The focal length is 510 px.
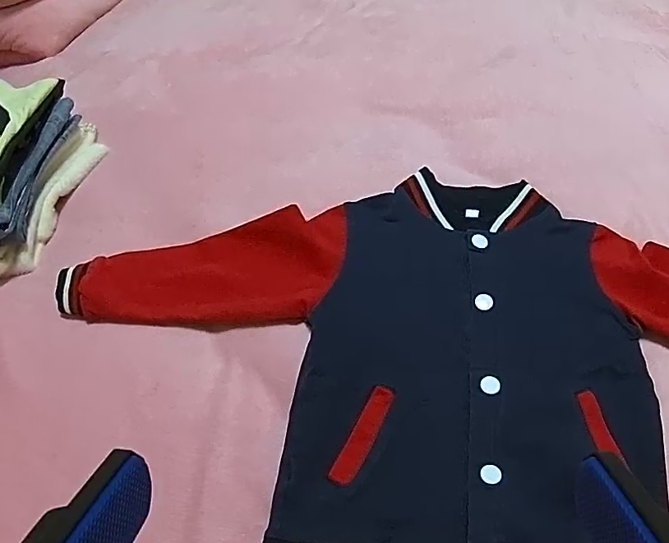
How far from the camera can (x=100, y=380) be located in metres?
0.438

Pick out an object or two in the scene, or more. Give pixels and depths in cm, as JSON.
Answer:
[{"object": "pink bed", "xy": [360, 67], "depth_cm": 74.3}, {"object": "navy jacket", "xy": [466, 379], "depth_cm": 41.8}]

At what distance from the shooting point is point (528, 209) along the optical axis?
1.729 ft

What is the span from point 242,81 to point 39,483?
622mm

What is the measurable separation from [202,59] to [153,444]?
2.207 ft

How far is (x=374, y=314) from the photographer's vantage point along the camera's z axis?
463 mm

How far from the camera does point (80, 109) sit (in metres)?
0.775

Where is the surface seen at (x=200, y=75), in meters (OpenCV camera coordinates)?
(-0.220, -0.324, 0.780)

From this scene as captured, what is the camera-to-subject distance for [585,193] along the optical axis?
0.539 m

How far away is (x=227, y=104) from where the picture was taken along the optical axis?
0.709 meters

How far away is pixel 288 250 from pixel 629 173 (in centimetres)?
42.9

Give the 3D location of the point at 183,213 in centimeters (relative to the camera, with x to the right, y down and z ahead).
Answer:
(-17.3, -6.8, 56.8)

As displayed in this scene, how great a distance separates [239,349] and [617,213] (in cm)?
43.5

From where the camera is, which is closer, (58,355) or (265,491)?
(265,491)

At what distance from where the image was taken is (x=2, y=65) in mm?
1006

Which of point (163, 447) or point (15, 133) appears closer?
point (163, 447)

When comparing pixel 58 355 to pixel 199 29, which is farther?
pixel 199 29

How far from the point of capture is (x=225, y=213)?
55.9 centimetres
